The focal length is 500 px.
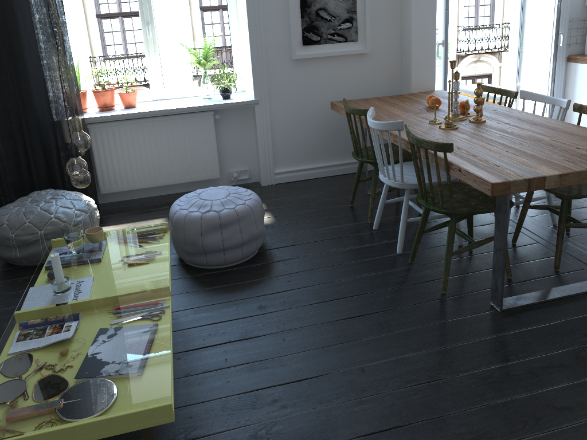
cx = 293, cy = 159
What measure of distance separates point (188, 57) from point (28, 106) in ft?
4.54

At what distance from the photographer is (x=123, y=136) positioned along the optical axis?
13.4 ft

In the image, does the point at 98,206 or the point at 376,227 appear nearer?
the point at 376,227

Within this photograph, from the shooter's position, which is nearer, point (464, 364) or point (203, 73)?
point (464, 364)

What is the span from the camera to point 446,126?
3.10m

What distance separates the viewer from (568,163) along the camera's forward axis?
2.33m

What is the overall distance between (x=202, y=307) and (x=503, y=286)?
152 cm

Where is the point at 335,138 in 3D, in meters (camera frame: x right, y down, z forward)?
(0.38, -0.19, 4.52)

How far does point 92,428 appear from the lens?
1426 mm

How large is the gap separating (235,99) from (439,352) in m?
2.74

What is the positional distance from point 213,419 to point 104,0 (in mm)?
3503

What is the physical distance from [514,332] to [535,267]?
66cm

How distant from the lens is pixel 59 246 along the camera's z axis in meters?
10.8

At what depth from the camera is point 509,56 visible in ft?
17.8

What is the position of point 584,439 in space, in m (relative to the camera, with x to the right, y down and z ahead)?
(1.00, 0.96, 1.73)

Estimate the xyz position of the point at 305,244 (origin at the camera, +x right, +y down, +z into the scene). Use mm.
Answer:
(77, 552, 3297)

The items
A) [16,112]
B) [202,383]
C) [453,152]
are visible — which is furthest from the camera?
[16,112]

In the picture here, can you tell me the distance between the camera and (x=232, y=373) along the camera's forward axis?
2.16 metres

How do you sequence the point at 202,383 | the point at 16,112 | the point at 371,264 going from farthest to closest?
the point at 16,112 → the point at 371,264 → the point at 202,383

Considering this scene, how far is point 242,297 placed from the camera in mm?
2739

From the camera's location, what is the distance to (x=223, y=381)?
2116mm

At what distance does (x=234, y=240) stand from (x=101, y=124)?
5.69ft
